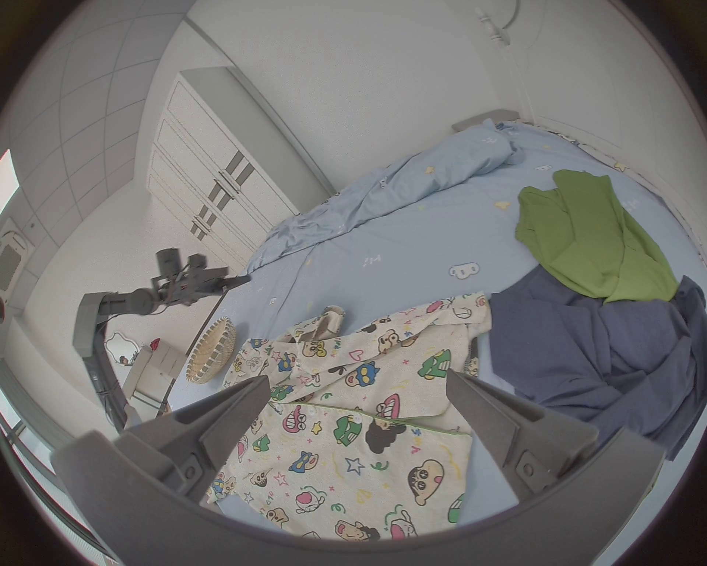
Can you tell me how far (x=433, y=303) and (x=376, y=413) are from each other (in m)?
0.18

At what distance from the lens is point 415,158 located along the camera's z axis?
0.62 m

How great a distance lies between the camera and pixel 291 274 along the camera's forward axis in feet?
2.38

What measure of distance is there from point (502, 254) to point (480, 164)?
0.34 m

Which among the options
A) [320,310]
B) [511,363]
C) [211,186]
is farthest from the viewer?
[211,186]

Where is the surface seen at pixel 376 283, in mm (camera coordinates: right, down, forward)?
(50, -1, 415)

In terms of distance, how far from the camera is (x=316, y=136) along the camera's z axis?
1.34 m

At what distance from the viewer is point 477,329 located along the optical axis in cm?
21.4

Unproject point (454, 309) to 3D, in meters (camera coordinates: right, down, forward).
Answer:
(0.138, 0.035, 0.243)

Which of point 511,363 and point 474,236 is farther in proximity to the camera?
point 474,236

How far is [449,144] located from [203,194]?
194.4 centimetres

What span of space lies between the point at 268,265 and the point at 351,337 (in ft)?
2.80

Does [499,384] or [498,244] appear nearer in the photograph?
[499,384]

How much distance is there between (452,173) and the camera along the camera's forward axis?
1.576 ft

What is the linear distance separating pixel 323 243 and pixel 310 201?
951 mm

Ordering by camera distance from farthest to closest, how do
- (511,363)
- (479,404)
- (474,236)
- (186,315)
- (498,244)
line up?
(186,315) > (474,236) > (498,244) > (511,363) > (479,404)

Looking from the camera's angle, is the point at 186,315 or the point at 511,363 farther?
the point at 186,315

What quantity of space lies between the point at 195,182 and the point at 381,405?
6.879 feet

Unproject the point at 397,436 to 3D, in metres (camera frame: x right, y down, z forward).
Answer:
(0.053, 0.182, 0.188)

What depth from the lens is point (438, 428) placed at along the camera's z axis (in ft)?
0.57

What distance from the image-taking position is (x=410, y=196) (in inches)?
21.90

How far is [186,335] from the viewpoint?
2.31 m

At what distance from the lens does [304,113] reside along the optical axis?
3.943 ft
